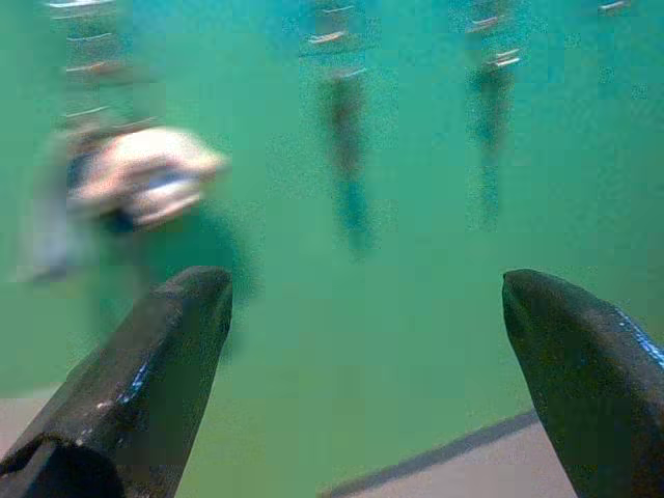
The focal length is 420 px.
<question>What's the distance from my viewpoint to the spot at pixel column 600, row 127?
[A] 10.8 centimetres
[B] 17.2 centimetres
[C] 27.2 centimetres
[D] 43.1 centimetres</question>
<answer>C</answer>
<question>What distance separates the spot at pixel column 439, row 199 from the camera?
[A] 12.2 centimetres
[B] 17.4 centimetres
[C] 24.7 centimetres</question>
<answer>C</answer>
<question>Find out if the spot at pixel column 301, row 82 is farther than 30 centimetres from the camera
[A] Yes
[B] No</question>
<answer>B</answer>
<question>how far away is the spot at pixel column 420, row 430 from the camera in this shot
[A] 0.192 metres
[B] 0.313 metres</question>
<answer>B</answer>
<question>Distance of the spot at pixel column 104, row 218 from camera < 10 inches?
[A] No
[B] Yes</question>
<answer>B</answer>
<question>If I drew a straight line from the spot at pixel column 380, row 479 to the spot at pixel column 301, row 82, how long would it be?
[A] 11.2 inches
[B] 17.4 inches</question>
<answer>A</answer>
